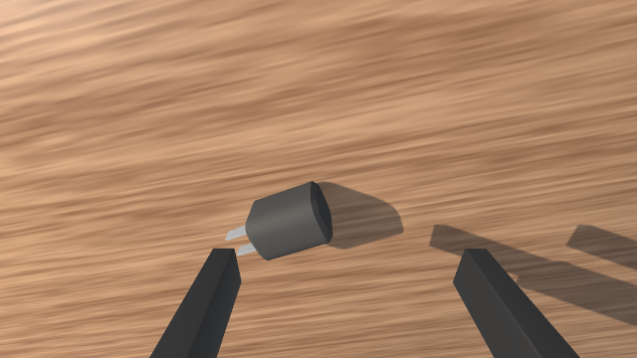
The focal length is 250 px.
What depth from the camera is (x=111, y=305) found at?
20.9 cm

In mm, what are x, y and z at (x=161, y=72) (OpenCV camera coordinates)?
(-76, -52, 124)

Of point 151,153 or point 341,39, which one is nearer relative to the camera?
point 341,39

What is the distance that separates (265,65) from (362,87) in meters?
0.049

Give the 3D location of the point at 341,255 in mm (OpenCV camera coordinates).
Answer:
(17, 55, 183)

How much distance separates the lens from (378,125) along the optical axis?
0.137 metres

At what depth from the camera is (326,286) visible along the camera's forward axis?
0.199m

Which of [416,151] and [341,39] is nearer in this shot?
[341,39]

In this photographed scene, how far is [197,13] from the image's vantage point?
112mm

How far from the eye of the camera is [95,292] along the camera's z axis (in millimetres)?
201

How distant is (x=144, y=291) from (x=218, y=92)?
17.4 centimetres

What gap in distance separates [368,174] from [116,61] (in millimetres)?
140

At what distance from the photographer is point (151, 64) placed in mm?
122

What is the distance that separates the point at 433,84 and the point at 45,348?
0.392 m

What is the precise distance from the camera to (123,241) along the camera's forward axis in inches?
6.91

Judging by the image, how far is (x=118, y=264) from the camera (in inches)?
7.33
